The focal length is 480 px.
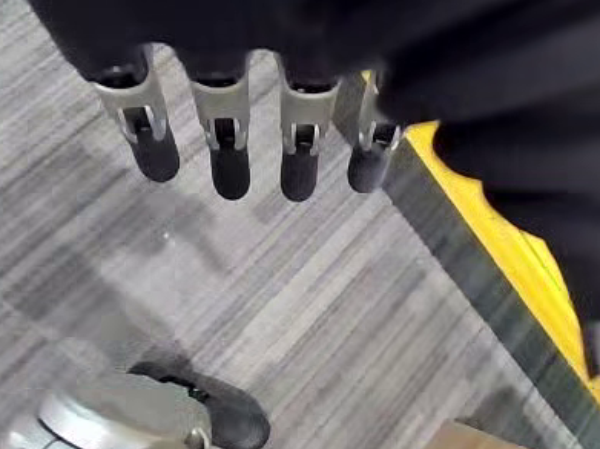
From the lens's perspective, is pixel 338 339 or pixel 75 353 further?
pixel 338 339

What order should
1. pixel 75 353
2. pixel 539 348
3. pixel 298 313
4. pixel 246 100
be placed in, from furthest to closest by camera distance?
pixel 539 348
pixel 298 313
pixel 75 353
pixel 246 100

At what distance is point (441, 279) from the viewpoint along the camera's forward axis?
75.7 cm

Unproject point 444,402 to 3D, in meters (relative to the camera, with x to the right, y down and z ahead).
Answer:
(0.228, 0.281, 0.732)

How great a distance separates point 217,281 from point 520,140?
1.867 feet

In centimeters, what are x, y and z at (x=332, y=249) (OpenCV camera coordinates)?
(4.6, 3.6, 68.8)

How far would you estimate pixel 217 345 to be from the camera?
60.7cm

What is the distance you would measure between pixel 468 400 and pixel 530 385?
13.6 cm

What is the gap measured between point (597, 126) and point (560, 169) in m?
0.017

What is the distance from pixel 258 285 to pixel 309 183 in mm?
462

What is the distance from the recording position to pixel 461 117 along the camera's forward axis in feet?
0.234

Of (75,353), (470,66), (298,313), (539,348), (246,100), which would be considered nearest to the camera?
(470,66)

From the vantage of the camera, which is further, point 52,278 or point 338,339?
point 338,339

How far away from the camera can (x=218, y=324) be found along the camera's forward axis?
61.0cm

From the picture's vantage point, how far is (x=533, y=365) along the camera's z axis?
2.676 ft

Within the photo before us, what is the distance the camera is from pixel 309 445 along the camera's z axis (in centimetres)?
63.7

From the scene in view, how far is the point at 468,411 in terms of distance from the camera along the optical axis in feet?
2.457

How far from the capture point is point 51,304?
54.0 cm

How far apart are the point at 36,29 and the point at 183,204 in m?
0.250

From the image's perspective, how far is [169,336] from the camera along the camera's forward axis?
58.5 centimetres

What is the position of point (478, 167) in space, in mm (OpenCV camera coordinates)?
(31, -9, 86)

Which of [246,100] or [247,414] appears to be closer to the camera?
[246,100]

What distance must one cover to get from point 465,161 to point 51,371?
1.885 feet
